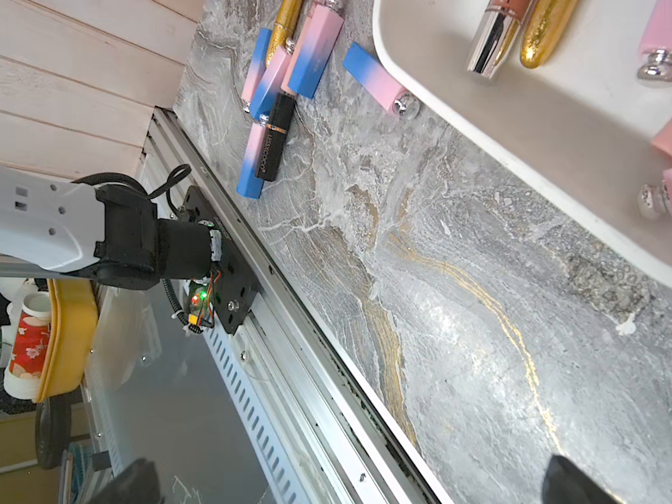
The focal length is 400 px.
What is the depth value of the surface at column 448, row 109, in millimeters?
189 mm
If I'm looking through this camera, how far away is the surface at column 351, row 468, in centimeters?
30.9 cm
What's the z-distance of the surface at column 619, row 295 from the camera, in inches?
7.4 in
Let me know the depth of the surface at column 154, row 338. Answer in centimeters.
60.0 cm
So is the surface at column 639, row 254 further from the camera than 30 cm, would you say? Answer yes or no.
no
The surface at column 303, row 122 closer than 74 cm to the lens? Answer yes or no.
yes
